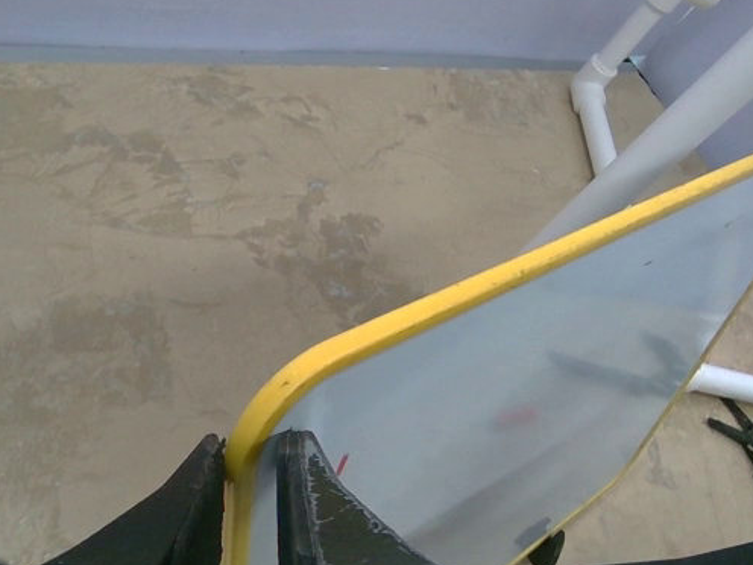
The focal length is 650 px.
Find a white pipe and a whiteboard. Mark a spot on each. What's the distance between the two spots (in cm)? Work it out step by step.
White pipe: at (700, 108), depth: about 32.4 cm
Whiteboard: at (482, 404), depth: about 20.9 cm
Gap in the image plane: about 19.8 cm
Depth gap = 32.4 - 20.9 = 11.5 cm
Straight-line distance = sqrt(gap in the image plane^2 + depth gap^2) = sqrt(19.8^2 + 11.5^2) = 22.9 cm
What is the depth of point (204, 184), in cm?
50.2
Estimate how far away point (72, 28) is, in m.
0.530
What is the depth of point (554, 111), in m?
0.724
